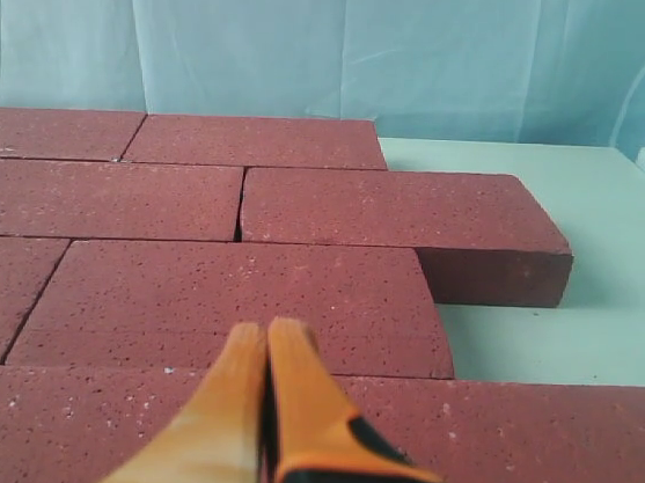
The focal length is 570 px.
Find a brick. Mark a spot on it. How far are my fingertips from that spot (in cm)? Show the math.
Where the fingertips would meet: at (270, 363), depth ≈ 12.0 cm
Brick: at (489, 247), depth ≈ 40.0 cm
Forward = object depth − fingertip depth = 40.0 − 12.0 = 28.0 cm
Right of the fingertips ≈ 15.1 cm
Down from the fingertips ≈ -0.7 cm
Distance = √(forward² + right² + down²) = √(28.0² + 15.1² + (-0.7)²) = 31.8 cm
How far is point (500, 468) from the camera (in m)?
0.26
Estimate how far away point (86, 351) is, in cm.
30.8
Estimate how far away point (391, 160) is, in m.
0.63
